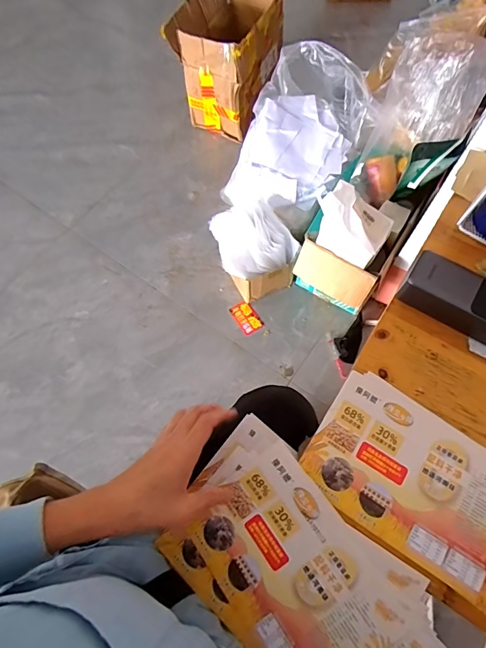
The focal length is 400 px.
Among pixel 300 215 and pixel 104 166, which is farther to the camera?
pixel 104 166

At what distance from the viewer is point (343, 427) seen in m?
0.439

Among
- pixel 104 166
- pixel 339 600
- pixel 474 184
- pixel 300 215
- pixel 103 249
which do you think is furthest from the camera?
pixel 104 166

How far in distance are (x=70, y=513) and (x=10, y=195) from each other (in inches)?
43.43

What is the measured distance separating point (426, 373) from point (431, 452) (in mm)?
88

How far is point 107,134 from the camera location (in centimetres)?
128.1

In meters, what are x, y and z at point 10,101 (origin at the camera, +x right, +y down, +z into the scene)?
(-0.715, -0.685, 1.212)

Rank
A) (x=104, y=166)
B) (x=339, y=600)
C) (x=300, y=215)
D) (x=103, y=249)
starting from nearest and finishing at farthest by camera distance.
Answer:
(x=339, y=600) → (x=300, y=215) → (x=103, y=249) → (x=104, y=166)

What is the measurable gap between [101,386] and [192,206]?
0.570 m

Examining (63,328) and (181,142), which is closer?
(63,328)

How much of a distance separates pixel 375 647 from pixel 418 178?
703mm

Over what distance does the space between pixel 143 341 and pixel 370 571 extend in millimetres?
770

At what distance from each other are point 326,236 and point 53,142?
0.943 meters

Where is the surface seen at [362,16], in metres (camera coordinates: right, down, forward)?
(0.450, -1.160, 1.469)

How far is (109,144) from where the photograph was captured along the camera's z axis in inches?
49.91

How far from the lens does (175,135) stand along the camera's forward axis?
1258 mm

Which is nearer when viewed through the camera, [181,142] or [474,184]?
[474,184]

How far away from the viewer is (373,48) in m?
1.532

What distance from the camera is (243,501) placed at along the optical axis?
0.419 m

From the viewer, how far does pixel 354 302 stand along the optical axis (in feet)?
2.843

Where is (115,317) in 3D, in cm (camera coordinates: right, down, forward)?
(-33.5, -1.6, 104.4)

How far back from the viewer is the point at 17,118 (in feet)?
4.060

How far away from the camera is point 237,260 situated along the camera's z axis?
91.4 cm
